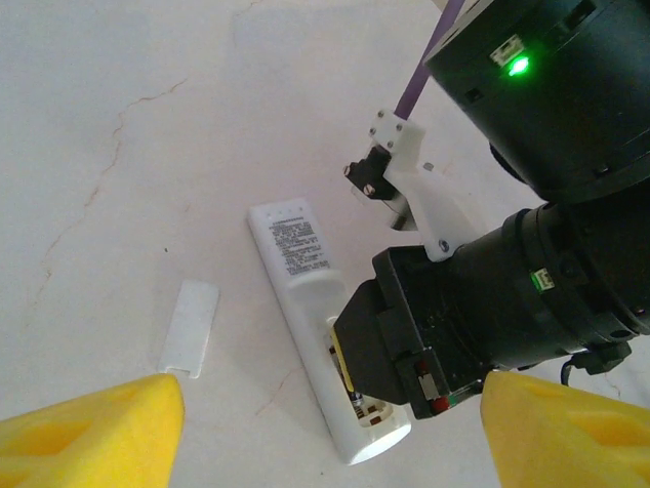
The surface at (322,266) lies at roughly 28 cm from the camera.
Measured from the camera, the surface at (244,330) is 26 cm away.
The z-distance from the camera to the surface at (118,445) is 7 cm.
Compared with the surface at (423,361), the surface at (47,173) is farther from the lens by 11 cm.
